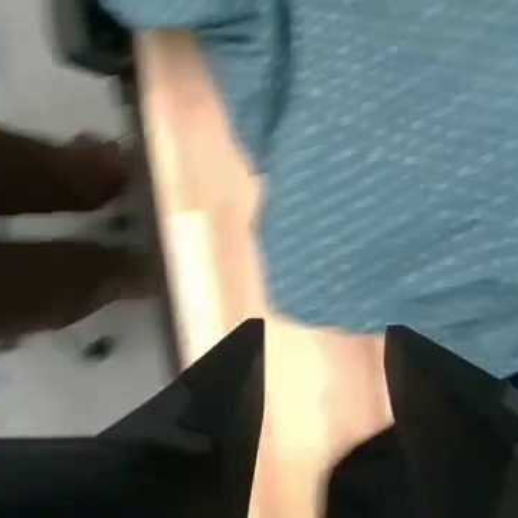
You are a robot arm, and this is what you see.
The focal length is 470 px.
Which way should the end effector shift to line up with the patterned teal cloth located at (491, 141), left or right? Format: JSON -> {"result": "right"}
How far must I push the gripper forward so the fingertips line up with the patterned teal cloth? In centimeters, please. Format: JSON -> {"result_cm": 10.4}
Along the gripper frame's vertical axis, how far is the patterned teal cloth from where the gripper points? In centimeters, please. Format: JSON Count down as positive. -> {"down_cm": -3.5}
